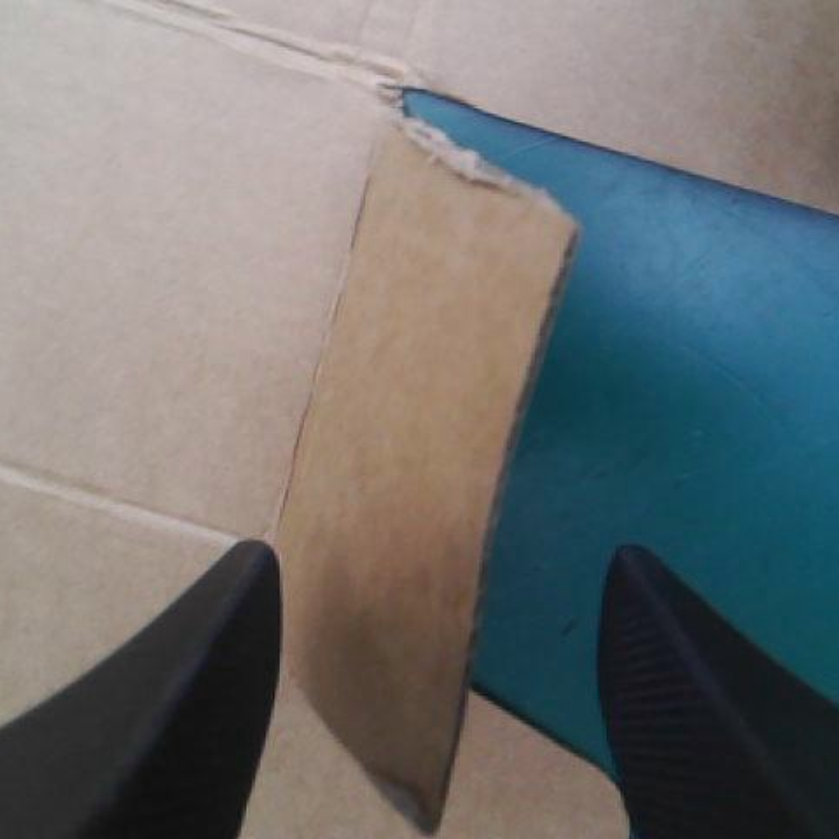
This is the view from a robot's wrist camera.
[INFO] sideways move to the sheet near (83, 261): left 7 centimetres
[INFO] the sheet near (83, 261) depth along approach from the jaw tips: 7 centimetres
[INFO] up/down move to align with the sheet near (83, 261) (tool frame): up 3 centimetres
